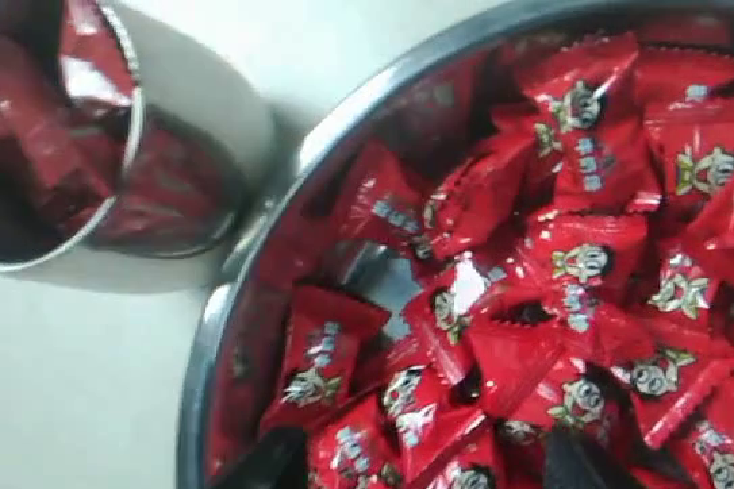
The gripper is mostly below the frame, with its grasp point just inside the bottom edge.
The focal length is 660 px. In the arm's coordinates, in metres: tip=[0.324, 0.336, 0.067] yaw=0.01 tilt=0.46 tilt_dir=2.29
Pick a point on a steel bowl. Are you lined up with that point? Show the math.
Steel bowl: pixel (238, 341)
Spot straight below the gripper: (490, 415)
Error right in the image ≈ -0.068 m
Error up in the image ≈ 0.018 m
Image right, in the arm's axes = (cos(yaw), sin(yaw)) = (cos(0.01), sin(0.01)) = (1.000, 0.010)
Image up, in the arm's axes = (-sin(yaw), cos(yaw)) = (-0.010, 1.000)
Move = error right × image right + error up × image up = -0.068 × (1.000, 0.010) + 0.018 × (-0.010, 1.000) = (-0.068, 0.017) m
New position = tip + move = (0.324, 0.336) + (-0.068, 0.017) = (0.256, 0.353) m
Length of the move = √((-0.068)² + 0.017²) = 0.070 m
Lined up (within 0.02 m)? 0.070 ≥ 0.02, so no
